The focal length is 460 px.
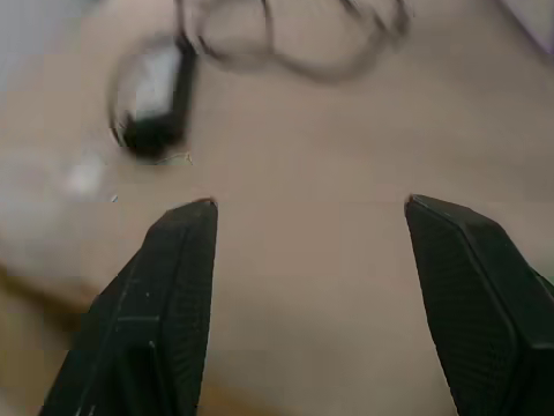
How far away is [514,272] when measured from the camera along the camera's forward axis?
0.222 feet

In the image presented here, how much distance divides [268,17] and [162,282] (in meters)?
0.33

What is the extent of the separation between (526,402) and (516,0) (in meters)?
0.27

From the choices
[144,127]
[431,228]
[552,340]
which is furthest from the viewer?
[144,127]

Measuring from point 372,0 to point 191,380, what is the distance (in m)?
0.31

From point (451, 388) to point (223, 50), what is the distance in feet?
1.03

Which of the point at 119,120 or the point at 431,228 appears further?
the point at 119,120

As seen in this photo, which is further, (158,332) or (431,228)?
(431,228)

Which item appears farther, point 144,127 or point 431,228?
point 144,127

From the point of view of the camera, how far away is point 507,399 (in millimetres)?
64

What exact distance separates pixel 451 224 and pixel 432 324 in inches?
0.92

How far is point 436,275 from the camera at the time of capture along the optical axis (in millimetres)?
85

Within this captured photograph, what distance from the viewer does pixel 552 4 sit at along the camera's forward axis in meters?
0.23

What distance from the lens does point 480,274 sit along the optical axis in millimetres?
68

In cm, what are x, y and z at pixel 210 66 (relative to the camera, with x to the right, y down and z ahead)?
(-5.1, -10.8, 34.2)

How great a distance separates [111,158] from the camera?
30.7 centimetres

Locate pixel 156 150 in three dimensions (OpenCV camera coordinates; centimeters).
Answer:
(-8.1, -3.8, 30.1)

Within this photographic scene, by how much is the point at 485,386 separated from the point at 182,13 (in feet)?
1.33

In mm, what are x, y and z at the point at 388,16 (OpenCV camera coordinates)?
(75, -129, 301)

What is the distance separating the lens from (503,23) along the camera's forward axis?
0.26 m

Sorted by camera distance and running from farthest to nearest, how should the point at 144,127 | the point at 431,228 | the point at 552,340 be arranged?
the point at 144,127
the point at 431,228
the point at 552,340

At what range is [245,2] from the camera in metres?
0.38

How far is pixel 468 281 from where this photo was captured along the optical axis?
71 mm
